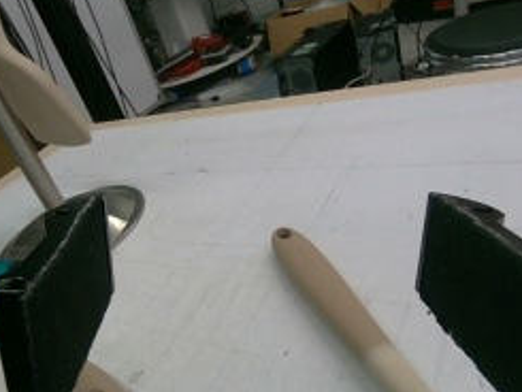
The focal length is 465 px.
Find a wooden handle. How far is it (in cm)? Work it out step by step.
Position in the image: (363, 335)
Edges: (360, 362), (389, 339)
Apparent size = sqrt((389 - 360)^2 + (362 - 339)^2) = 37 px
Actual size ≈ 1.5 cm
Depth = focal length * actual size / apparent size = 465 * 1.5 / 37 = 18.9 cm
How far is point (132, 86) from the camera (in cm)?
267.9
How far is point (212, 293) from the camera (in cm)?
28.8
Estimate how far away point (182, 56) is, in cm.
327.6
